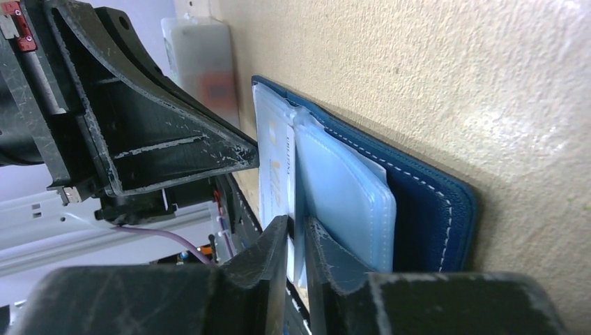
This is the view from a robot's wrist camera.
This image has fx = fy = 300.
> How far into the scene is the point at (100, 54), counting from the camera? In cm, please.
approximately 14.4 cm
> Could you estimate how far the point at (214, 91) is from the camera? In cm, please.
approximately 23.9 cm
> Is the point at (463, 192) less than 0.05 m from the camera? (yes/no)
no
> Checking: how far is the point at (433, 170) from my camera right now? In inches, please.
approximately 2.8 in
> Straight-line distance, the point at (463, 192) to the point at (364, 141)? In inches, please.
approximately 1.4 in
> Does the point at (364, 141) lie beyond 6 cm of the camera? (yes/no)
yes
